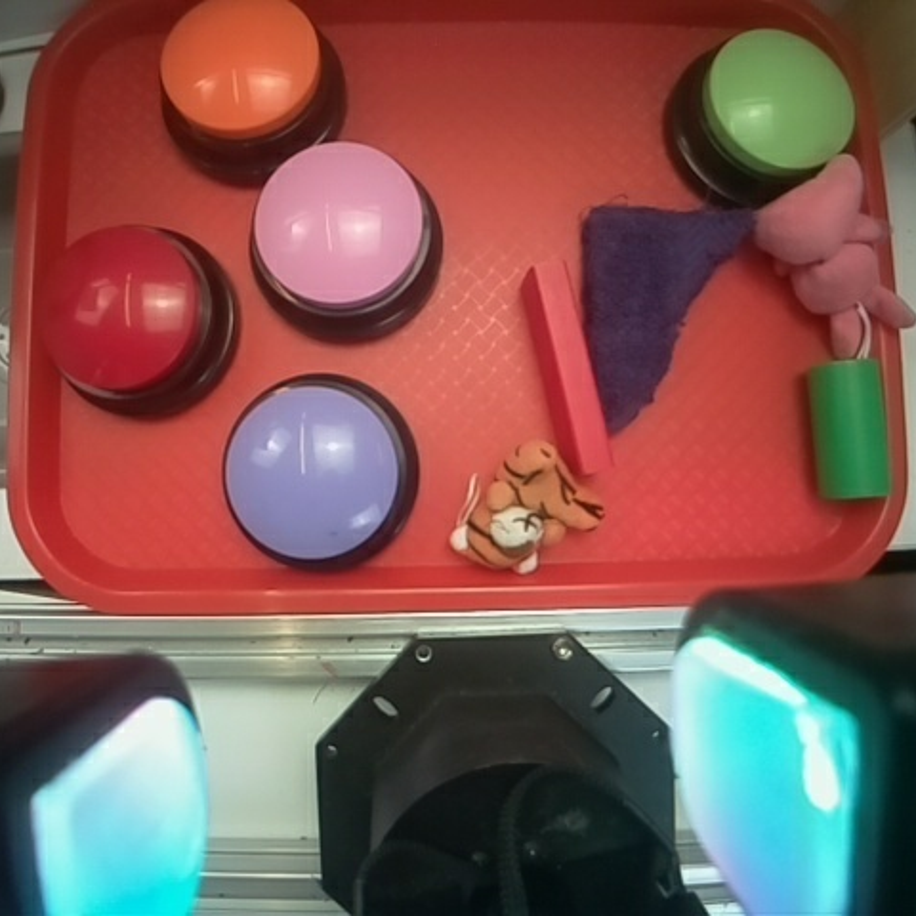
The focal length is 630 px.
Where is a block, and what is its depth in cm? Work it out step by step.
Location: (565, 369)
Endpoints: (539, 263), (591, 474)
Span in pixels = √((591 - 539)² + (474 - 263)²) = 217 px
Real span ≈ 9.1 cm
Distance from the camera = focal length · real span / span in pixels = 630 · 9.1 / 217 = 26.4 cm
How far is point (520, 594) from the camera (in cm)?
27.8
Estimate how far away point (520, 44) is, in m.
0.296
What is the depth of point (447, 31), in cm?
29.6
